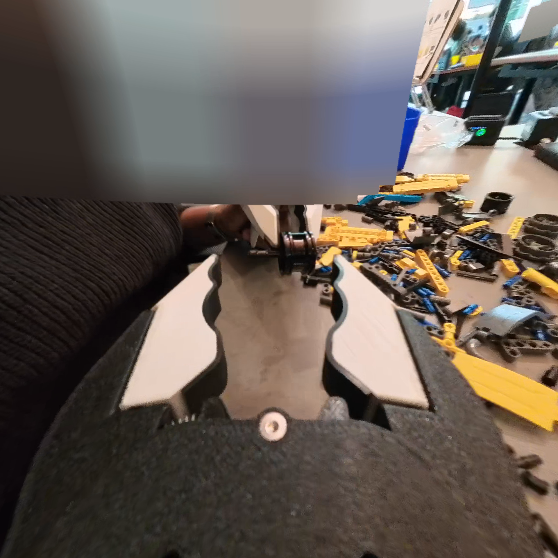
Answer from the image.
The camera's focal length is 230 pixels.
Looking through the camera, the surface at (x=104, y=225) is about 17.2 cm away.
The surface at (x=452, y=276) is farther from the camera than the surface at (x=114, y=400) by 18.7 cm.
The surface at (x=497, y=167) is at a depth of 44.0 cm.
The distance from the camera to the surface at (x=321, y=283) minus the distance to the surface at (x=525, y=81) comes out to -191.3 cm.
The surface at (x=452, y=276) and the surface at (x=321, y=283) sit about 13.6 cm from each other.
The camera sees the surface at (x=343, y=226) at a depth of 34.3 cm.
